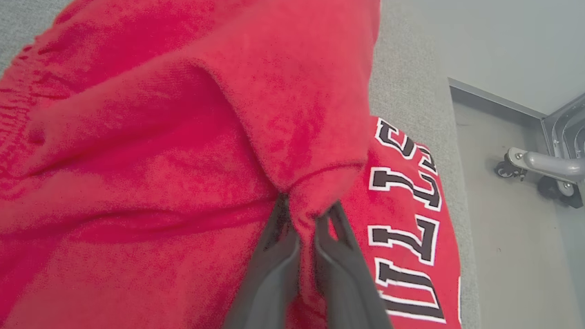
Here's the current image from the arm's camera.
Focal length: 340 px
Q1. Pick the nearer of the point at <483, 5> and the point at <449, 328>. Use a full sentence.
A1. Of the point at <483, 5> and the point at <449, 328>, nearest the camera position is the point at <449, 328>.

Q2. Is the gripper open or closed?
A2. Closed, pinching fabric

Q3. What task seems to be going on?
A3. The gripper seems to be lifting or folding a red garment on a grey surface.

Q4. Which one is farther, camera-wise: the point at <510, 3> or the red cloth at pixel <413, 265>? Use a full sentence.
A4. Given the point at <510, 3> and the red cloth at pixel <413, 265>, the farther one from the lens is the point at <510, 3>.

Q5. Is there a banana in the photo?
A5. No

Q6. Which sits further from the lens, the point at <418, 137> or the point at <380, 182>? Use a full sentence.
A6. Of the point at <380, 182> and the point at <418, 137>, the one with the larger depth is the point at <418, 137>.

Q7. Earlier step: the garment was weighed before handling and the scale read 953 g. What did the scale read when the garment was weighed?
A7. 953 g

